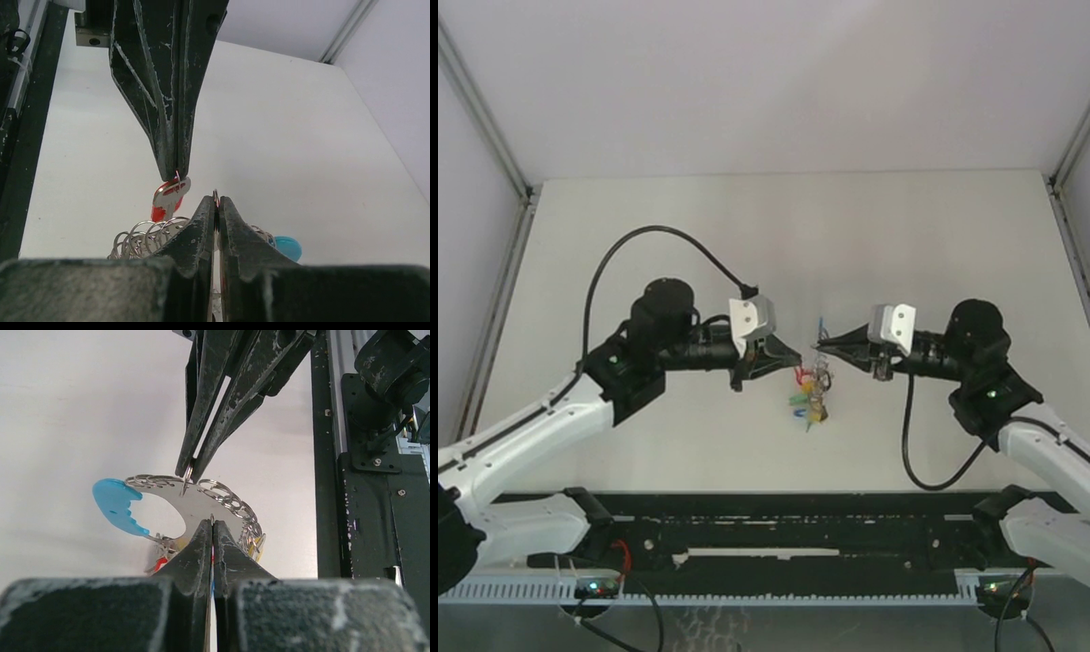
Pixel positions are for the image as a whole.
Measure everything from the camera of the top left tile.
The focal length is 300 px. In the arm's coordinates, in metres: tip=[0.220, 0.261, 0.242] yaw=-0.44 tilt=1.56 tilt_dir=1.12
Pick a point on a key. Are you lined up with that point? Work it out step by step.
Key: at (169, 195)
Where the gripper would land, going straight down: (153, 312)
Gap right in the image ≈ -0.021 m, ignoring height (the point only appears right of the landing spot because of the viewpoint)
Gap up in the image ≈ 0.014 m
Image right, in the arm's axes = (cos(yaw), sin(yaw)) = (cos(-0.44), sin(-0.44)) = (0.905, -0.426)
Image up, in the arm's axes = (-sin(yaw), cos(yaw)) = (0.426, 0.905)
Move = gap right · image right + gap up · image up = -0.021 · (0.905, -0.426) + 0.014 · (0.426, 0.905) = (-0.013, 0.022) m
Target = tip + move = (0.220, 0.261) + (-0.013, 0.022) = (0.207, 0.283) m
Length of the move = √((-0.013)² + 0.022²) = 0.026 m
Lined up (within 0.02 m)? 0.026 ≥ 0.02, so no
